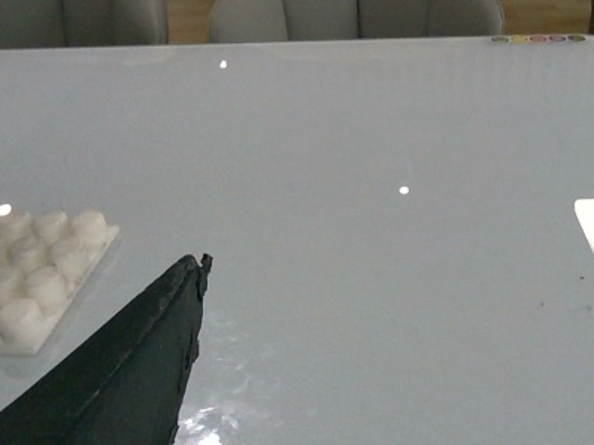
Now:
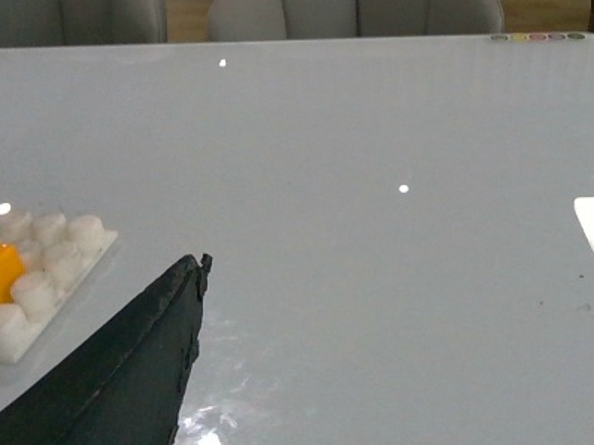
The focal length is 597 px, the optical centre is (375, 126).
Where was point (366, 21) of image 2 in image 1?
[367, 23]
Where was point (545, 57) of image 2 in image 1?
[546, 59]
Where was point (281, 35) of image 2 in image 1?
[282, 36]
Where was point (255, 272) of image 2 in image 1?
[257, 273]
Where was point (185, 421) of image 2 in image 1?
[186, 422]
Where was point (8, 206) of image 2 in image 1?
[8, 207]
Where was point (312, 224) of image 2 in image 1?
[313, 225]
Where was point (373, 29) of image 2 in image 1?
[374, 30]
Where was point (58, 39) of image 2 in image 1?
[60, 40]
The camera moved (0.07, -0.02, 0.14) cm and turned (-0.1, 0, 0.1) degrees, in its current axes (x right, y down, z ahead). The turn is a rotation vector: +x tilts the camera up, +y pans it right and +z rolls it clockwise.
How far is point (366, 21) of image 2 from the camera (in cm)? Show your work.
Match in image 1: (367, 23)
Lens distortion: small
With the camera's turn undone = (367, 23) rotated by (0.1, 0, -0.1) degrees = (367, 22)
Disparity in x = 367 - 366 = 1 px, too small to triangulate
Estimated depth ≈ 105.1 cm
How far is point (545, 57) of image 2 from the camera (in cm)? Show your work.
Match in image 1: (546, 59)
Lens distortion: small
With the camera's turn undone = (546, 59) rotated by (0.1, 0, -0.1) degrees = (546, 58)
Disparity in x = 546 - 545 = 1 px, too small to triangulate
Estimated depth ≈ 82.1 cm
